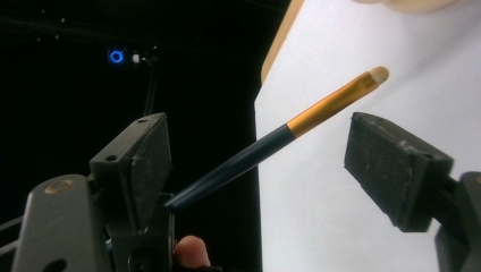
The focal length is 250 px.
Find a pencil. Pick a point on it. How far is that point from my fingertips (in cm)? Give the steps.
Where the fingertips would meet: pixel (259, 150), depth: about 11.2 cm
Pencil: pixel (371, 78), depth: about 9.0 cm
Ahead = object depth - fingertip depth = 9.0 - 11.2 = -2.2 cm
Right of the fingertips: about 3.9 cm
Down from the fingertips: about -2.7 cm
Distance = sqrt(ahead^2 + right^2 + down^2) = sqrt((-2.2)^2 + 3.9^2 + (-2.7)^2) = 5.2 cm
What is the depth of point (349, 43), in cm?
26.2
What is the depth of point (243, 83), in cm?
155.1
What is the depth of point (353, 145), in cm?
9.8
